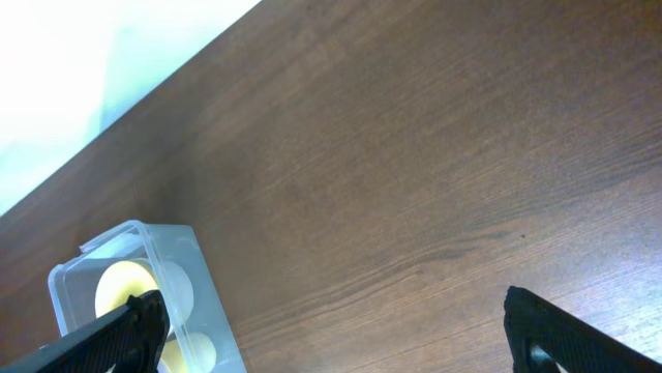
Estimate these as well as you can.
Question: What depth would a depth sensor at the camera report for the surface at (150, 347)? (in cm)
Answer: Approximately 8.9 centimeters

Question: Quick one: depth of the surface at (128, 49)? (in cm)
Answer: Approximately 44.9 centimeters

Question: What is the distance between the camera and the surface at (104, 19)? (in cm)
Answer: Approximately 39.9 centimeters

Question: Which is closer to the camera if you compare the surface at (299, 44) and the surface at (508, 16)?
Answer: The surface at (508, 16)

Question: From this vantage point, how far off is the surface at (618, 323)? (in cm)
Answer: Approximately 31.3 centimeters

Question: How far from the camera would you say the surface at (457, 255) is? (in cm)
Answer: Approximately 36.4 centimeters

